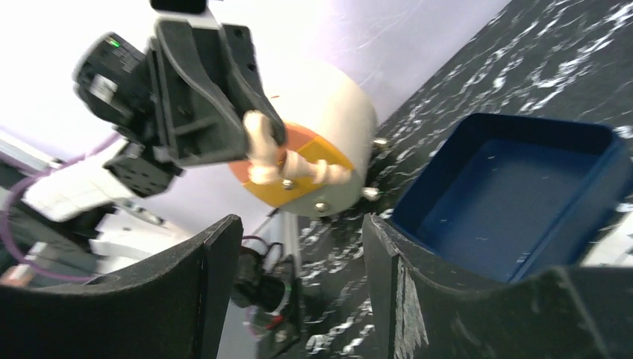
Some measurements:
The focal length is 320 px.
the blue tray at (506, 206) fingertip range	0.322 m
